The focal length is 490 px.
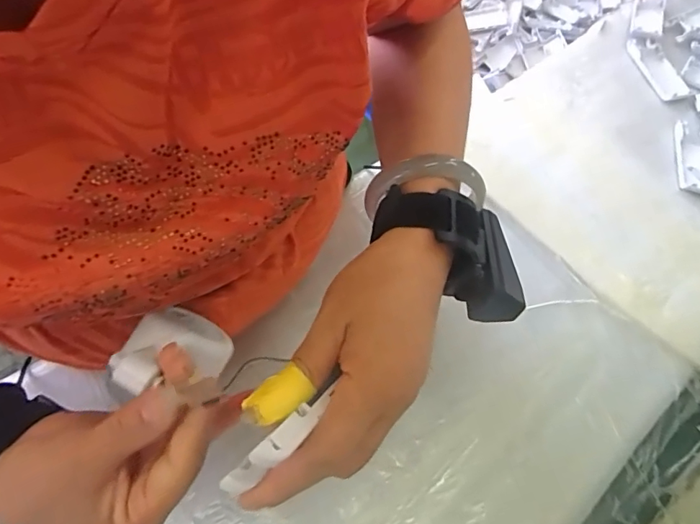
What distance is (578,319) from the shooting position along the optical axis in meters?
0.445

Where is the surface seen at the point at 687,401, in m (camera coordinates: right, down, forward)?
(0.297, 0.122, 0.413)

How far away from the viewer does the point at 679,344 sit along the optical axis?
42.7cm

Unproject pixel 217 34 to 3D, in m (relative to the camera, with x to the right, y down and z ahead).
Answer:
(-0.050, -0.088, 0.188)

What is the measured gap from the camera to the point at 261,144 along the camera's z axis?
221 mm

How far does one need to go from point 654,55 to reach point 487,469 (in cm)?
54.7

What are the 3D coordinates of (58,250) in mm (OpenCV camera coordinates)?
(-121, -6, 216)

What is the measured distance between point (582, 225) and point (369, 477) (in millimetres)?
312

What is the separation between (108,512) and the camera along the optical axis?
0.840 ft

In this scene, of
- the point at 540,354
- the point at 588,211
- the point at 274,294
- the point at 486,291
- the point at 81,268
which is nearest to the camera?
the point at 81,268

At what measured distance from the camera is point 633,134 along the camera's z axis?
21.22 inches

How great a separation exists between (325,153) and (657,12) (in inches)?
24.95

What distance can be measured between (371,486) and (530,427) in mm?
140

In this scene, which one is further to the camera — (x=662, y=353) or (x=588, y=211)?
(x=588, y=211)

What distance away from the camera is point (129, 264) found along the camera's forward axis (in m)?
0.227

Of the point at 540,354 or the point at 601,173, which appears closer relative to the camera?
the point at 540,354

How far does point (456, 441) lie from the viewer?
1.337 feet

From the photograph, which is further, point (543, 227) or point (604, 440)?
point (543, 227)

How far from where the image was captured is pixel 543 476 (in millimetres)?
393

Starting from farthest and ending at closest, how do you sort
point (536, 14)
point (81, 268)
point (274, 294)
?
point (536, 14) → point (274, 294) → point (81, 268)

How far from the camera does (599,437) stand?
40.4 centimetres

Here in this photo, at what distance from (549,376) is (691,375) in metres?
0.129

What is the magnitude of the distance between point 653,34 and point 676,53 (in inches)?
1.51
